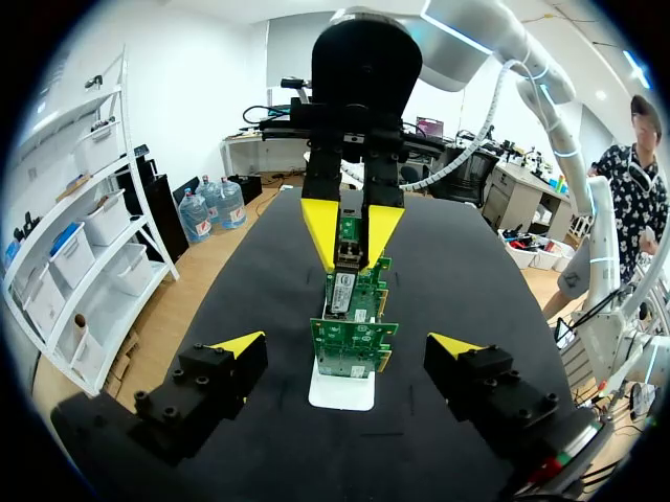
what's the gap in depth from the boards @ (x=352, y=335) to the point at (x=499, y=298)
Report lengths in centimeters. Round it.
20

Camera-wise, the point at (x=273, y=80) or the held module @ (x=345, y=248), which is closer?
held module @ (x=345, y=248)

please estimate depth for the point at (x=416, y=322)
Report lengths in centimeters. Round it.
33

If I'm looking through this camera, how far away is the point at (x=217, y=191)? Report lengths in centimeters. Round it.
171

Depth of the point at (x=456, y=326) from the viewer? Report lengths in centimeters. Round it.
32

